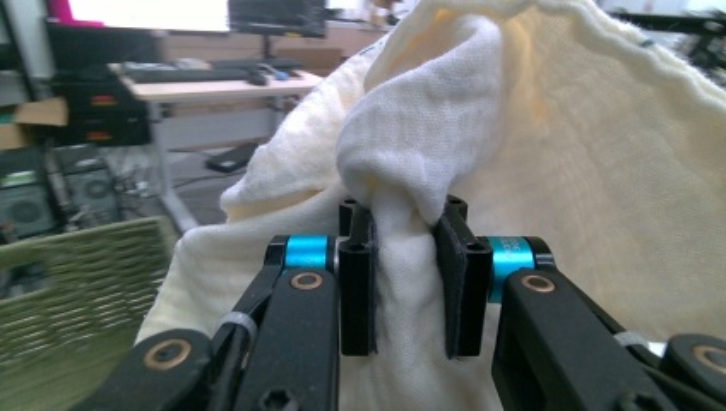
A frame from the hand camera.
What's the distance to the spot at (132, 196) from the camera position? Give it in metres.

Roughly 1.856 metres.

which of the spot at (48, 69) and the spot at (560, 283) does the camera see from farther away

The spot at (48, 69) is deeper.

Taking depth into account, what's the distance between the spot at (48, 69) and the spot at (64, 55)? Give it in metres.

Somewhere around 0.124 metres.

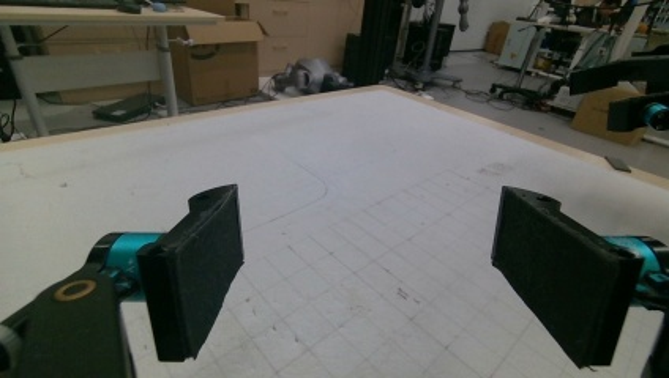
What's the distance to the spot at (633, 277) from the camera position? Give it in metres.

Roughly 0.060 metres.

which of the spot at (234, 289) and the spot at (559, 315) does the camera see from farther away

The spot at (234, 289) is deeper.

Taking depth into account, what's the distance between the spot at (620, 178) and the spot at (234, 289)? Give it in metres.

Somewhere around 0.466 metres.

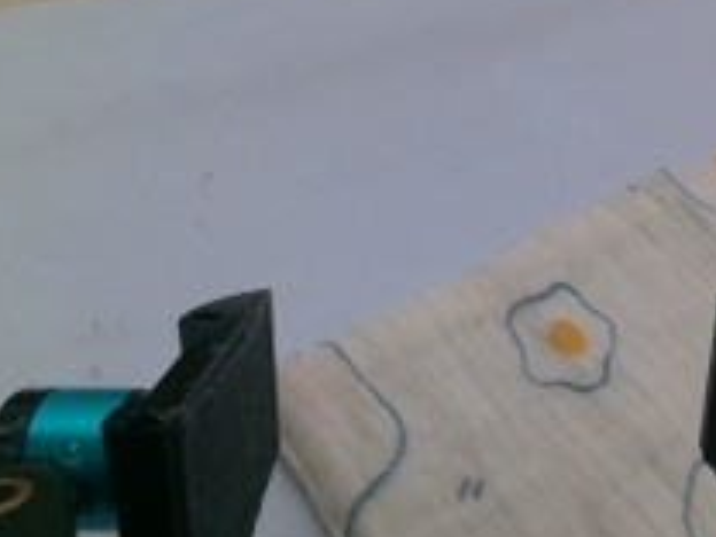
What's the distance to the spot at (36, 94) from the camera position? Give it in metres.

Roughly 0.214 metres.

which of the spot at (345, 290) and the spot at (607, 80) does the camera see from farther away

The spot at (607, 80) is deeper.

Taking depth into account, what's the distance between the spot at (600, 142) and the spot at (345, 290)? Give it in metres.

Somewhere around 0.098 metres.

